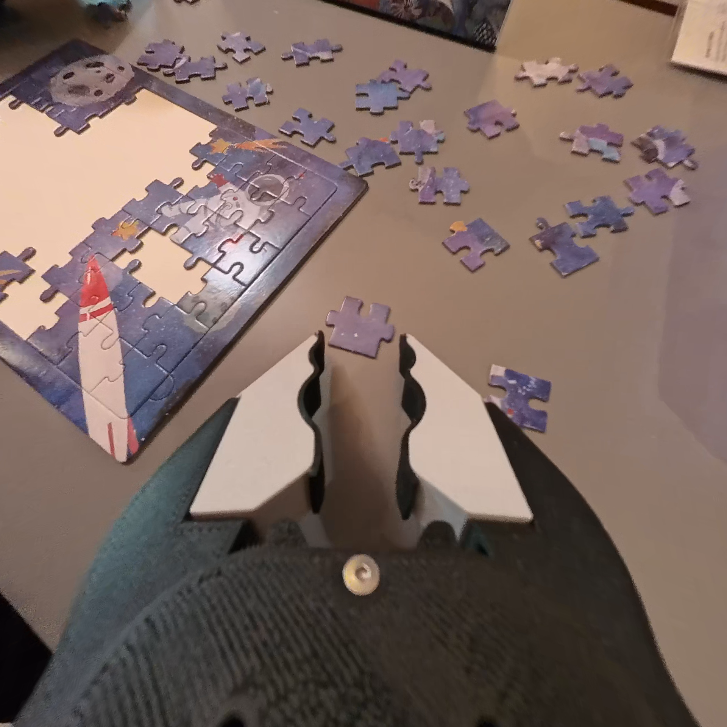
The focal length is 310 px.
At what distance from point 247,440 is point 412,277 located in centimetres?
14.0

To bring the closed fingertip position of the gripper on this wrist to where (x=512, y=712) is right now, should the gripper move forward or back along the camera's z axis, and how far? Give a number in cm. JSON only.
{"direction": "back", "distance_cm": 11.5}

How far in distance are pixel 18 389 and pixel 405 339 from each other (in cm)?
20.6

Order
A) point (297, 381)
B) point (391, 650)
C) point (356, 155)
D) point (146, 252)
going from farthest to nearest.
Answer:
point (356, 155) > point (146, 252) > point (297, 381) > point (391, 650)

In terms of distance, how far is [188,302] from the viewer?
17.8 centimetres

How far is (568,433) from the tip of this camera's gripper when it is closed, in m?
0.113

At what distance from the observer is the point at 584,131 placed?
0.218 m

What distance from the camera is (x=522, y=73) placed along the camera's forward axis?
9.41 inches

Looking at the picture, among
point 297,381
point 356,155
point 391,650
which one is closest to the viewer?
point 391,650

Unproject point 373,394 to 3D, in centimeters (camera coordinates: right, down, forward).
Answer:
(0.5, 1.6, 16.0)

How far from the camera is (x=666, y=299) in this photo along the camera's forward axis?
0.573 feet

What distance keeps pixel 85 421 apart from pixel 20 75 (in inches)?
12.15

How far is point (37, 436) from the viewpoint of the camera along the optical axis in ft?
0.505

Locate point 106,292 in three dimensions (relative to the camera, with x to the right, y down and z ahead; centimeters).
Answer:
(-15.2, -4.2, 18.0)

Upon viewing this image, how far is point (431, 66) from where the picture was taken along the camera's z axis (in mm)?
246

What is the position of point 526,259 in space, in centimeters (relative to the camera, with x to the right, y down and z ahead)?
(9.9, -6.3, 18.6)

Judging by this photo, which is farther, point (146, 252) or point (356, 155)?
point (356, 155)

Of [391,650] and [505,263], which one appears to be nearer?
[391,650]

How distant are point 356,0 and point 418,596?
0.417m

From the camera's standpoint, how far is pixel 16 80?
0.804 feet

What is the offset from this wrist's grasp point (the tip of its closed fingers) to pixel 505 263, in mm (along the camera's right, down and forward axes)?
(86, -46, 32)

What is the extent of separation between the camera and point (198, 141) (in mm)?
222

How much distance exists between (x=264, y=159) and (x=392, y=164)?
9.0cm

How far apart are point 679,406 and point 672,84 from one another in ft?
0.850

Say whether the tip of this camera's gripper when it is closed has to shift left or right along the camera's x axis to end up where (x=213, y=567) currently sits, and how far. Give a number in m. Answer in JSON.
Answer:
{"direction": "left", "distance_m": 0.025}

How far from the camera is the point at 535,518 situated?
6.2 cm

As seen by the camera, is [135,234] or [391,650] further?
[135,234]
